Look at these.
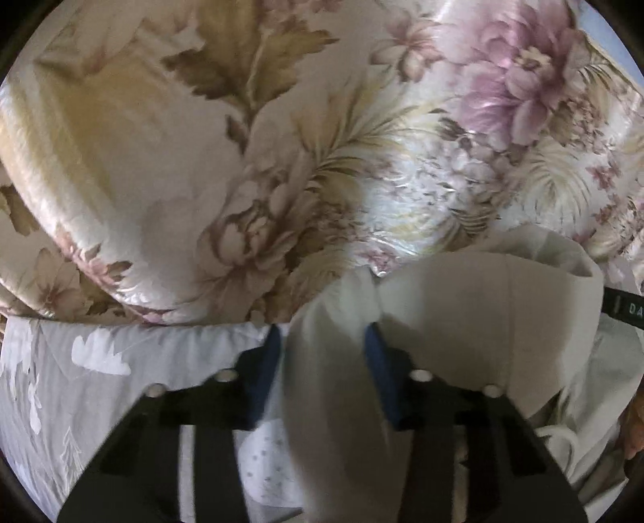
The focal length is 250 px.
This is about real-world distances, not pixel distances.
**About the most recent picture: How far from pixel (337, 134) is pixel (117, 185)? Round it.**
16 centimetres

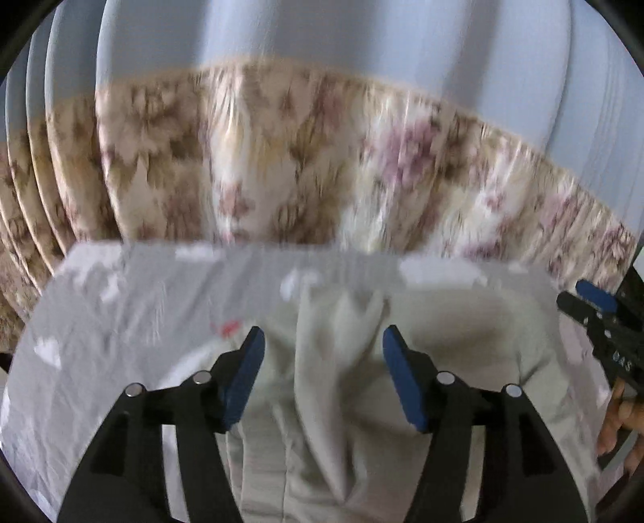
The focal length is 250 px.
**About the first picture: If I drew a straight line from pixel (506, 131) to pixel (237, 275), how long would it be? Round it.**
21 centimetres

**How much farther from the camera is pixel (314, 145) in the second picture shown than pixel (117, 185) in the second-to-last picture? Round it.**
28 centimetres

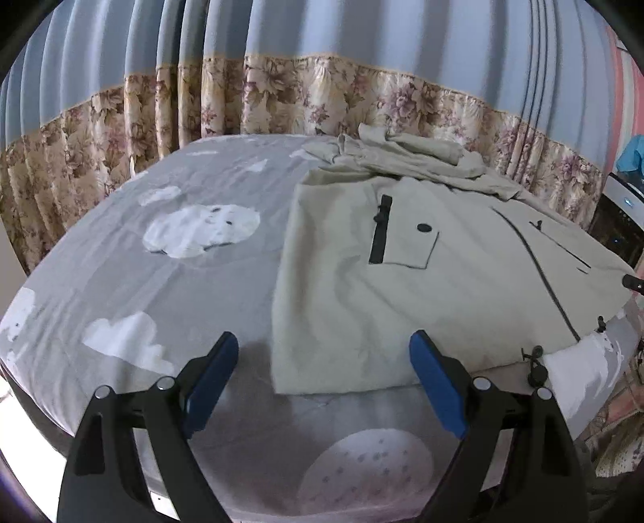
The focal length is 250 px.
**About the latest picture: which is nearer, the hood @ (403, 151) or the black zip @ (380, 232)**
the black zip

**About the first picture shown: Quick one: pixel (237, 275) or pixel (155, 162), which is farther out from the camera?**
pixel (237, 275)

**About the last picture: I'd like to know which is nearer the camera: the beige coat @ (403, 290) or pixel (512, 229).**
the beige coat @ (403, 290)

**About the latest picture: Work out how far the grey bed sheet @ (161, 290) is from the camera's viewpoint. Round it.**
14 centimetres

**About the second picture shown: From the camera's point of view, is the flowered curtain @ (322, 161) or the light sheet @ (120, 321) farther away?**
the flowered curtain

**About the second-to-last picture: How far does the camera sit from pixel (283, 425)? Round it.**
16 centimetres

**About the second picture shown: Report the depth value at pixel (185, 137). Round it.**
32 centimetres

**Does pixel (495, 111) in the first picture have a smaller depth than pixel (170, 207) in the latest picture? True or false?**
true

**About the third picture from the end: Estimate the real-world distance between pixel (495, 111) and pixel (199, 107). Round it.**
16 centimetres

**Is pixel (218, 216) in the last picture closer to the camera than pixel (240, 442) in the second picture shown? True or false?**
false

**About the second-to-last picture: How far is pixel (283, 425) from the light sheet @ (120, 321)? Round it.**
22 centimetres

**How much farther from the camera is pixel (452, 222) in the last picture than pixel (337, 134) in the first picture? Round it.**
6 centimetres

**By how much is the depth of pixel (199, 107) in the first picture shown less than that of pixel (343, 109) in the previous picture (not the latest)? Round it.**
25 centimetres

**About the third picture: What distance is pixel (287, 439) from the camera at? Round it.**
9 centimetres

